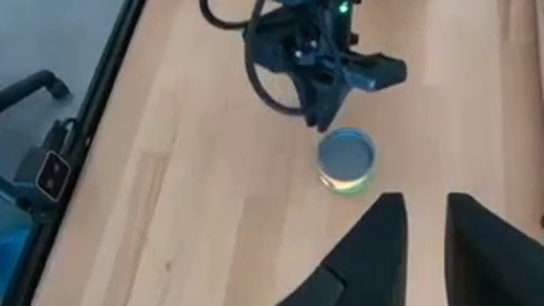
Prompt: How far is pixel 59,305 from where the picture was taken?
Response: 59.7 centimeters

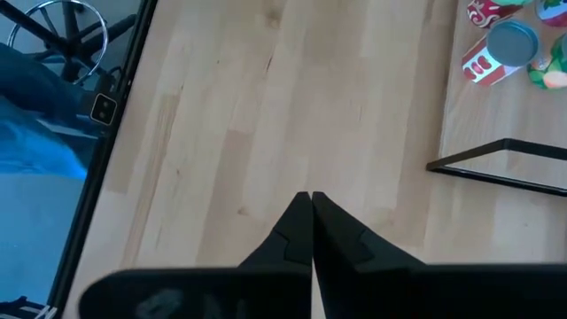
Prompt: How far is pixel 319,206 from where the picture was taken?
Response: 9.2 centimeters

